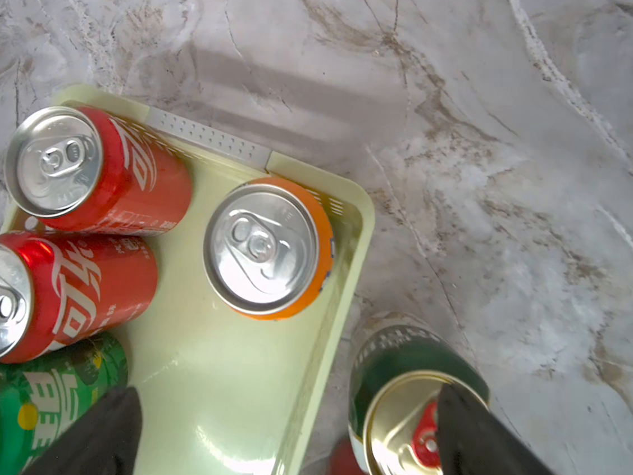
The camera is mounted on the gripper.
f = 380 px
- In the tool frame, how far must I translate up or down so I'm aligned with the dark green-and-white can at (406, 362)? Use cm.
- down 5.0 cm
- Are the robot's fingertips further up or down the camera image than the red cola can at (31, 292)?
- down
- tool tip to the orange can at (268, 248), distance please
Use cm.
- 8.1 cm
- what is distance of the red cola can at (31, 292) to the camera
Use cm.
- 18.5 cm
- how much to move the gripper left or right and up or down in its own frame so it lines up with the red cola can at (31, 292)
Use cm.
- left 12.7 cm, down 3.7 cm
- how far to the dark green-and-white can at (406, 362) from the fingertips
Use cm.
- 9.0 cm
